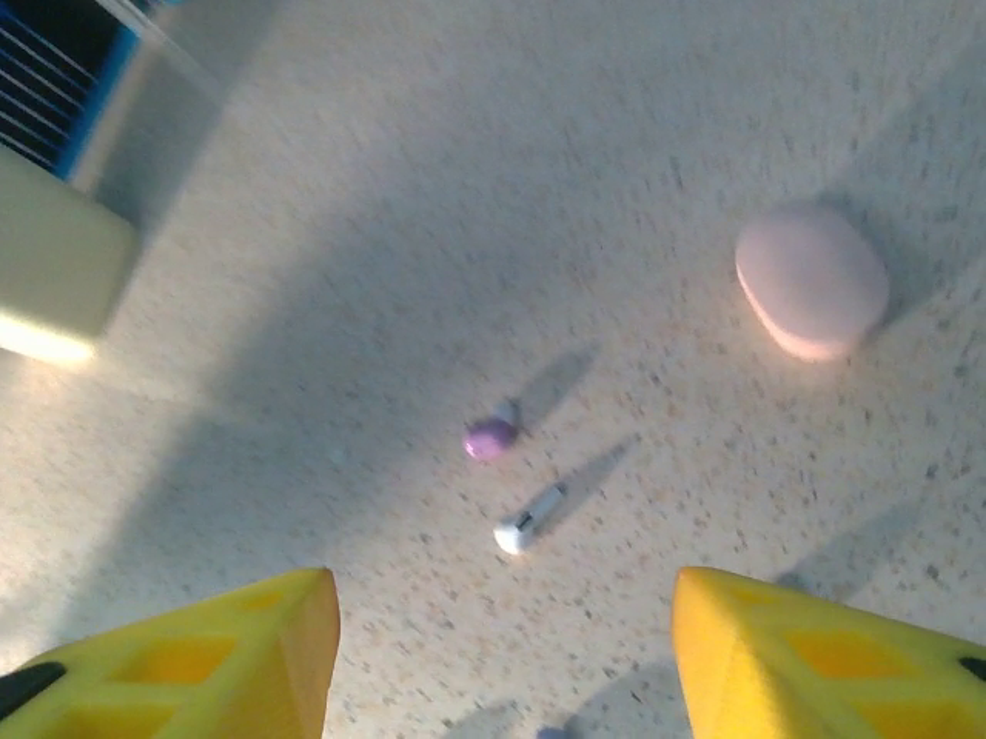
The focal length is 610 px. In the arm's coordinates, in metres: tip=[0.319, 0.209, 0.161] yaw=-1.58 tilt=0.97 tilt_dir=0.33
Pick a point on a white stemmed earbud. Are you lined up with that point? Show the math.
White stemmed earbud: at (527, 525)
Where the gripper would land if it went straight down: (687, 629)
Offset right in the image: about -0.054 m
Offset up in the image: about 0.040 m
Image right, in the arm's axes = (cos(yaw), sin(yaw)) = (cos(-1.58), sin(-1.58)) = (-0.009, -1.000)
Image up, in the arm's axes = (-sin(yaw), cos(yaw)) = (1.000, -0.009)
Move = offset right * image right + offset up * image up = -0.054 * (-0.009, -1.000) + 0.040 * (1.000, -0.009) = (0.040, 0.054) m
Goal = tip + move = (0.319, 0.209) + (0.040, 0.054) = (0.359, 0.263) m
Distance to move = sqrt(0.040^2 + 0.054^2) = 0.067 m
Lined up (within 0.02 m)? 0.067 >= 0.02, so no
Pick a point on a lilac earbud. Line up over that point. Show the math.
Lilac earbud: at (489, 439)
Where the gripper would land if it went straight down: (687, 629)
Offset right in the image: about -0.071 m
Offset up in the image: about 0.077 m
Image right, in the arm's axes = (cos(yaw), sin(yaw)) = (cos(-1.58), sin(-1.58)) = (-0.009, -1.000)
Image up, in the arm's axes = (-sin(yaw), cos(yaw)) = (1.000, -0.009)
Move = offset right * image right + offset up * image up = -0.071 * (-0.009, -1.000) + 0.077 * (1.000, -0.009) = (0.078, 0.070) m
Goal = tip + move = (0.319, 0.209) + (0.078, 0.070) = (0.397, 0.279) m
Distance to move = sqrt(0.078^2 + 0.070^2) = 0.105 m
Lined up already (within 0.02 m)? 0.105 >= 0.02, so no
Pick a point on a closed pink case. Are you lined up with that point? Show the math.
Closed pink case: at (812, 280)
Where the gripper would land if it went straight down: (687, 629)
Offset right in the image: about 0.063 m
Offset up in the image: about 0.110 m
Image right, in the arm's axes = (cos(yaw), sin(yaw)) = (cos(-1.58), sin(-1.58)) = (-0.009, -1.000)
Image up, in the arm's axes = (-sin(yaw), cos(yaw)) = (1.000, -0.009)
Move = offset right * image right + offset up * image up = 0.063 * (-0.009, -1.000) + 0.110 * (1.000, -0.009) = (0.109, -0.064) m
Goal = tip + move = (0.319, 0.209) + (0.109, -0.064) = (0.428, 0.145) m
Distance to move = sqrt(0.109^2 + (-0.064)^2) = 0.126 m
Lined up (within 0.02 m)? 0.126 >= 0.02, so no
